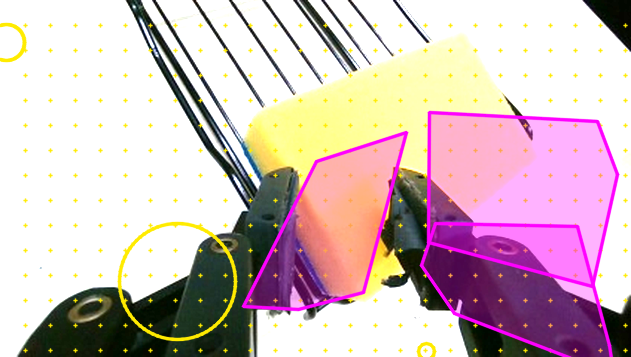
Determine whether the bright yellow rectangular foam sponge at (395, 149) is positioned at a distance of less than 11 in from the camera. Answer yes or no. Yes
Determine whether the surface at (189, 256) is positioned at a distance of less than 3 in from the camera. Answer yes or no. No
